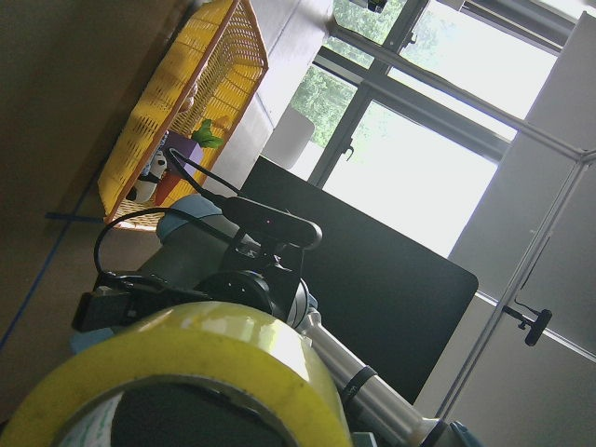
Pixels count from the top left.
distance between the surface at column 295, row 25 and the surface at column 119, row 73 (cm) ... 67.1
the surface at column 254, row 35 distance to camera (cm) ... 76.6
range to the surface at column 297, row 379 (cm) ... 12.1
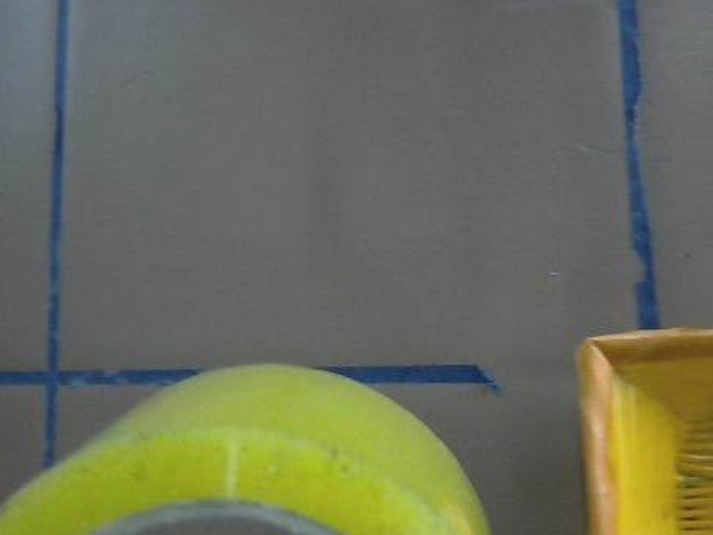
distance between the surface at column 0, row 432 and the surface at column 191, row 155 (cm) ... 24.5
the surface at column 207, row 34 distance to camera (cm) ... 50.9
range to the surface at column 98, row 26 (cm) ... 55.3
